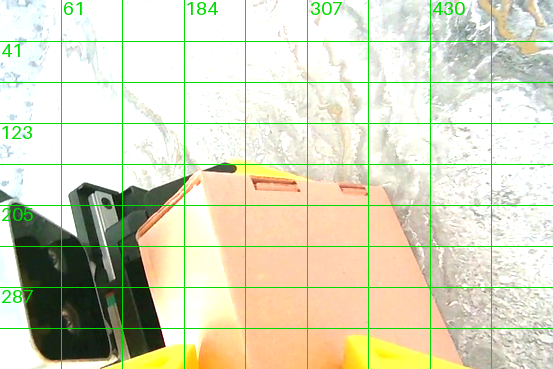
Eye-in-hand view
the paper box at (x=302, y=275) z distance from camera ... 4 in.
